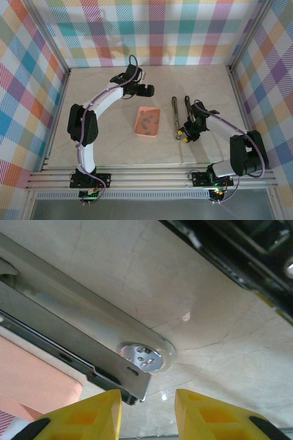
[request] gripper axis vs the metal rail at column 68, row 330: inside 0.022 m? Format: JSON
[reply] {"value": false}
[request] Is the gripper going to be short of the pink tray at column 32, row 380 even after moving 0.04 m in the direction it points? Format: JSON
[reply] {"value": true}
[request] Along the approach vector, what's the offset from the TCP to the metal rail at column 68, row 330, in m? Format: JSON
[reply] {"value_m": 0.013}
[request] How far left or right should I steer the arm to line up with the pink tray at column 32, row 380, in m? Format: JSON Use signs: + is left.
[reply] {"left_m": 0.111}
